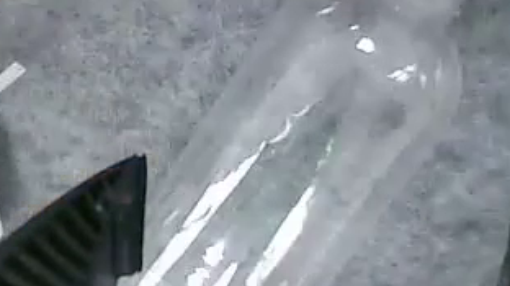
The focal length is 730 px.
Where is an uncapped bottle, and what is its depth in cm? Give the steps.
Position in the image: (309, 146)
Edge pixels: (210, 111), (372, 223)
Apparent size = √((372 - 210)² + (223 - 111)²) = 197 px
True size ≈ 4.8 cm
Distance from the camera = focal length × true size / apparent size = 730 × 4.8 / 197 = 17.8 cm
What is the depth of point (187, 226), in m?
0.188
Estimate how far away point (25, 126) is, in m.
0.192
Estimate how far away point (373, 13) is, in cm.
17.0
